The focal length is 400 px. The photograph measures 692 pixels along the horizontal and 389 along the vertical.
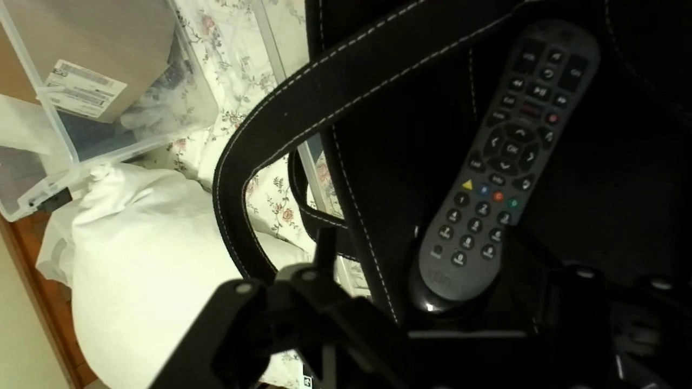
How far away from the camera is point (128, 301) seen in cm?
68.3

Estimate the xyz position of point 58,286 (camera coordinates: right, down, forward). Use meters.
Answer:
(-0.888, 0.274, 1.216)

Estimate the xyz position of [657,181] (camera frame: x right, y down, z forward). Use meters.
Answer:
(0.173, -0.009, 0.222)

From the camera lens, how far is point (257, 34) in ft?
1.984

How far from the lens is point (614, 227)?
0.231 m

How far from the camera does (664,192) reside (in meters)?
0.221

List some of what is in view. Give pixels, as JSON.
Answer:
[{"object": "remote", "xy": [499, 167]}]

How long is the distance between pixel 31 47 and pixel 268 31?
0.447 m

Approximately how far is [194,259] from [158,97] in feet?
1.042

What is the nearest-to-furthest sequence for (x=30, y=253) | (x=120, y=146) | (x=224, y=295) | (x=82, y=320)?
(x=224, y=295) → (x=120, y=146) → (x=82, y=320) → (x=30, y=253)

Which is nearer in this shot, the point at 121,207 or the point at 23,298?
the point at 121,207

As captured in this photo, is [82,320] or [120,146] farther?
[82,320]

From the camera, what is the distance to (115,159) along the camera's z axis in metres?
0.611

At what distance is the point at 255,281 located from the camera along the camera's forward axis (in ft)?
0.381

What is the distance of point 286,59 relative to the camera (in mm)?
249

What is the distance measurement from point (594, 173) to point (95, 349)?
0.908 m

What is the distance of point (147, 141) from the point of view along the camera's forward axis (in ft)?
2.188

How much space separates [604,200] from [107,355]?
2.871 ft
